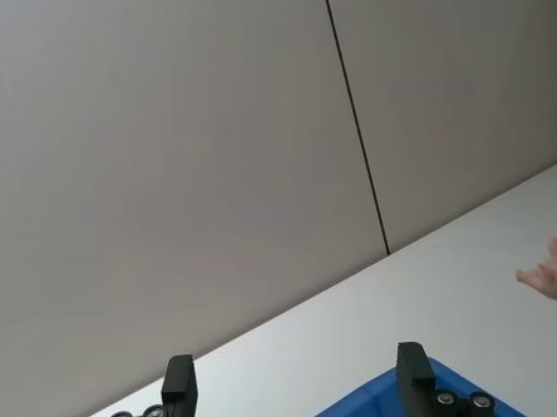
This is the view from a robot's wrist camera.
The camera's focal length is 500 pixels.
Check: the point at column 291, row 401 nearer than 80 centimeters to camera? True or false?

True.

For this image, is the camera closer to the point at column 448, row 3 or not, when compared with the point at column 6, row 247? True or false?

False.

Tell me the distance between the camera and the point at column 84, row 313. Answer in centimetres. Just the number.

49.7

